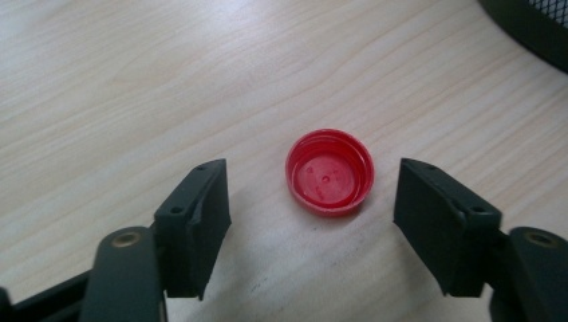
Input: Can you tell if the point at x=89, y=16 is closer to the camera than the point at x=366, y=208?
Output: No
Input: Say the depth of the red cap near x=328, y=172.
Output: Around 11.8 centimeters
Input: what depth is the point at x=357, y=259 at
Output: Around 10.6 centimeters
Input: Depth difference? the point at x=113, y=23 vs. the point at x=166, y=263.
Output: Around 9.5 centimeters
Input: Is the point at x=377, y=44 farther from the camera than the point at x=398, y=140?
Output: Yes
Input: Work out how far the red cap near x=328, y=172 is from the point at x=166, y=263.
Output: Around 7.0 centimeters
